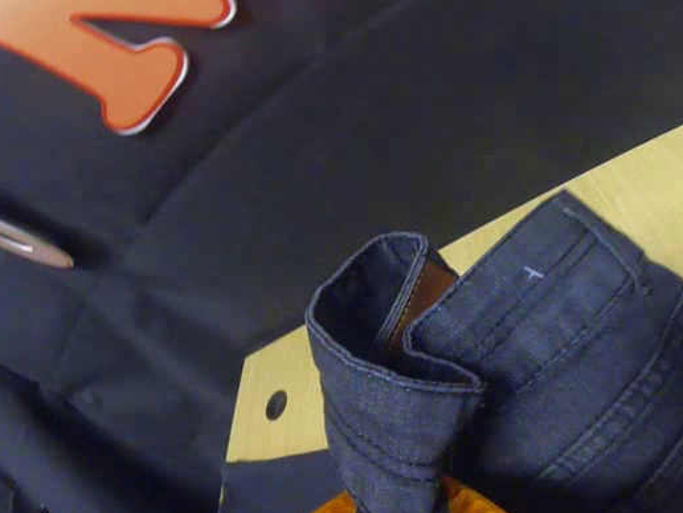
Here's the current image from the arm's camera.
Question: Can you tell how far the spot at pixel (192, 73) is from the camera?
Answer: 35.0 cm

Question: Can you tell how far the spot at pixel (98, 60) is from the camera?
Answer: 32.2 cm

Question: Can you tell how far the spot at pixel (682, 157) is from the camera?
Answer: 26.3 cm

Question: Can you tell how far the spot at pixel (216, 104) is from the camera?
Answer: 38.0 cm

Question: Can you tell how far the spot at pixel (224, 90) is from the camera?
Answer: 36.8 cm

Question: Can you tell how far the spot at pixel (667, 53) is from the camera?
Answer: 28.6 cm

